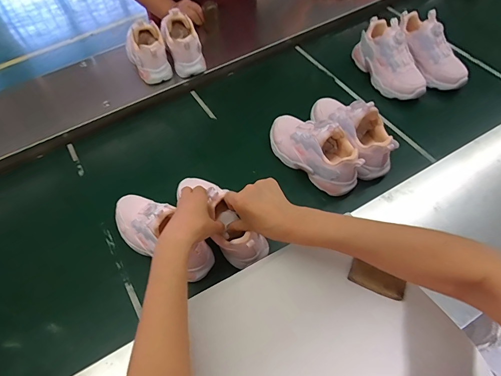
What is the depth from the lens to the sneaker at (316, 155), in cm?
62.1
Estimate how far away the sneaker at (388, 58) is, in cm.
74.8
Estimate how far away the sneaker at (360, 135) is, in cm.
63.6
